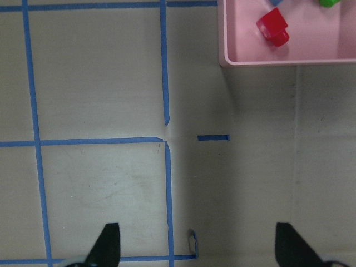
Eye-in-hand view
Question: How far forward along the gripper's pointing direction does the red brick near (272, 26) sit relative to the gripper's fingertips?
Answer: 284 millimeters

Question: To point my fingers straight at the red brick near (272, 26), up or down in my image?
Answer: up

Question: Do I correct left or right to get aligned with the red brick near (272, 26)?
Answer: right

